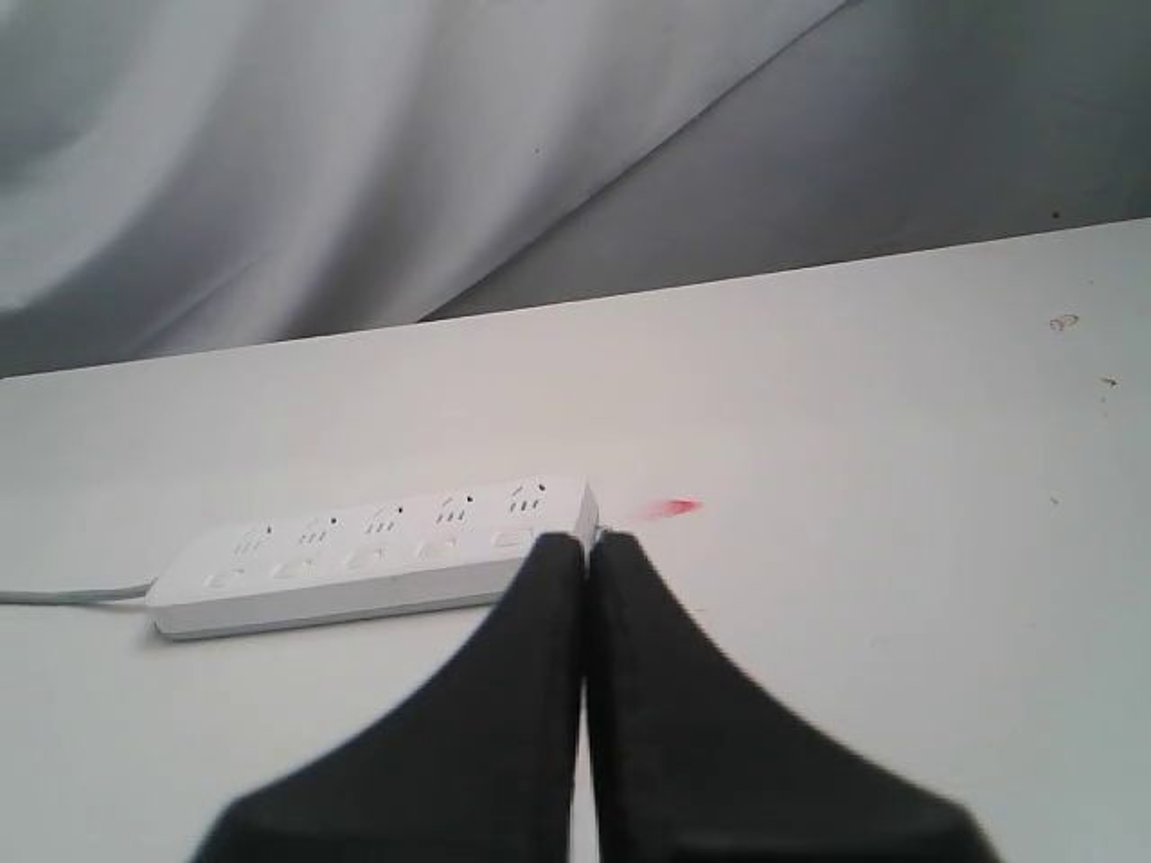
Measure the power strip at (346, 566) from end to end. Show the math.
Physical size ≈ 24.5 cm
Opposite edges: (145, 599), (595, 526)
Apparent size = √((595 - 145)² + (599 - 526)²) = 456 px
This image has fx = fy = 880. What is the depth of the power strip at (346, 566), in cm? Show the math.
Depth = focal length × physical size / apparent size = 880 × 24.5 / 456 = 47.3 cm
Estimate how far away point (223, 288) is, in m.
1.09
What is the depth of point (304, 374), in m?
0.78
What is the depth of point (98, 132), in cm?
102.0
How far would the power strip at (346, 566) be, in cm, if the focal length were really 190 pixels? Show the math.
Depth = focal length × physical size / apparent size = 190 × 24.5 / 456 = 10.2 cm
